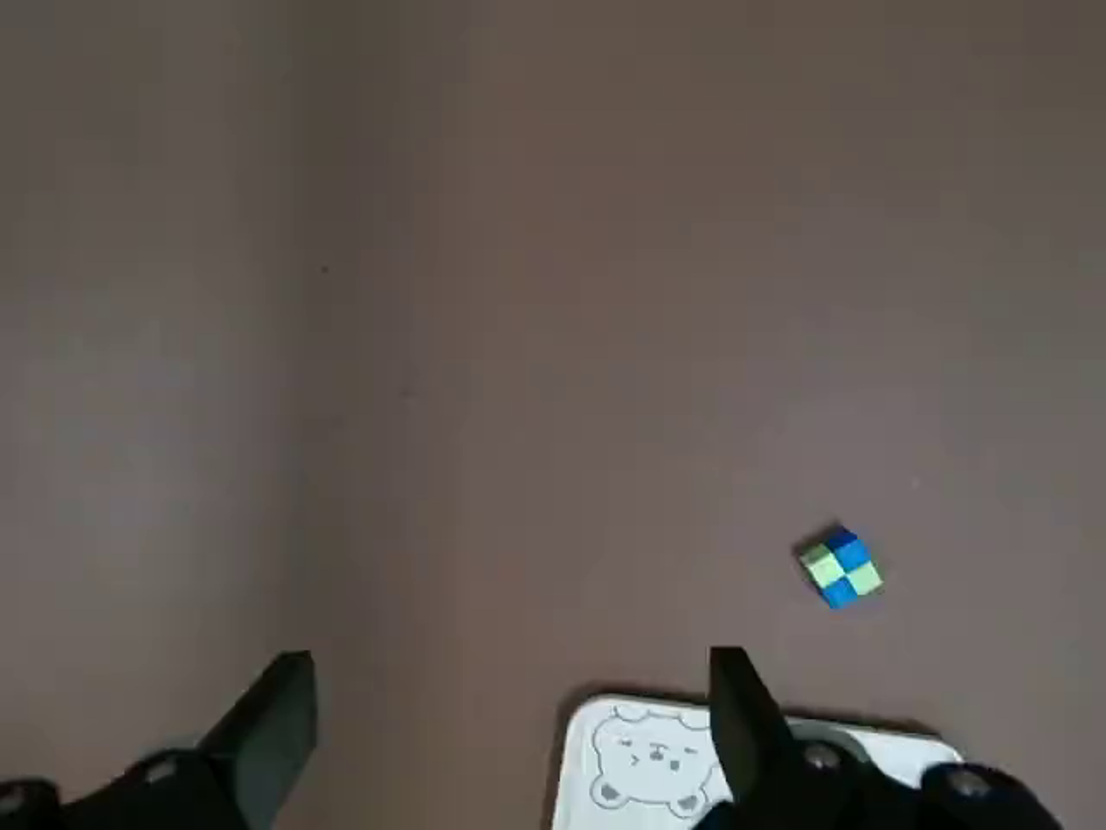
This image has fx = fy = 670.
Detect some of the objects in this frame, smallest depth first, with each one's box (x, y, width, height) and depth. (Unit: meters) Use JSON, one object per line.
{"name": "blue and green cube", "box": [800, 527, 83, 82], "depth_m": 0.472}
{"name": "white tray", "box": [551, 695, 412, 135], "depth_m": 0.518}

